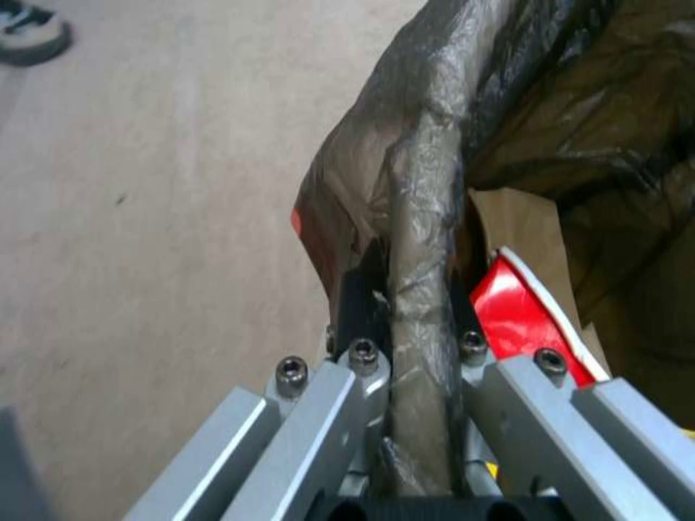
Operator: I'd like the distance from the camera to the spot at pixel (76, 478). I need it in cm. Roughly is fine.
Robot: About 45 cm from the camera.
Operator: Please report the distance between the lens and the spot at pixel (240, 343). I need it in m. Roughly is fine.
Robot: That's 0.53 m.
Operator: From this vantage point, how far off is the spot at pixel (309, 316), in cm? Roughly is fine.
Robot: 55 cm or so.
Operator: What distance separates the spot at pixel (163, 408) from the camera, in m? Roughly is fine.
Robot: 0.49 m or so.
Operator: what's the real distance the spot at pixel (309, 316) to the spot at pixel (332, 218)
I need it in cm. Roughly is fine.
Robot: Estimated: 39 cm.
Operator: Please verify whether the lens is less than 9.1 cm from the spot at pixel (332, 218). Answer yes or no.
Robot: No.
